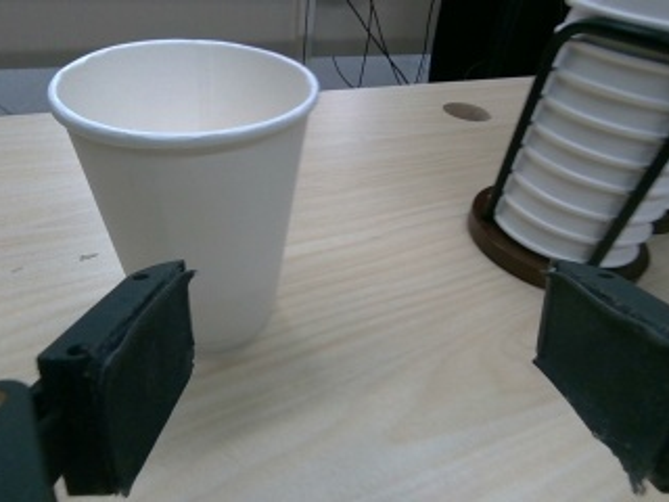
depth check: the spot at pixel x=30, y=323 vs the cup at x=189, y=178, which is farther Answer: It would be the spot at pixel x=30, y=323.
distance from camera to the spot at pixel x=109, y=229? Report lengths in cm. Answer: I'd say 16 centimetres.
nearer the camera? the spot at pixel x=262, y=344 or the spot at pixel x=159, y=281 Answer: Going with the spot at pixel x=159, y=281.
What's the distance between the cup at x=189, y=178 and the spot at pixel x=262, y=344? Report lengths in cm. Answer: Close to 10 centimetres.
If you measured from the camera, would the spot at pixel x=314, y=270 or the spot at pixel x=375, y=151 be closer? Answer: The spot at pixel x=314, y=270 is the nearer one.
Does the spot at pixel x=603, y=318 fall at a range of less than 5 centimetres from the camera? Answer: nope
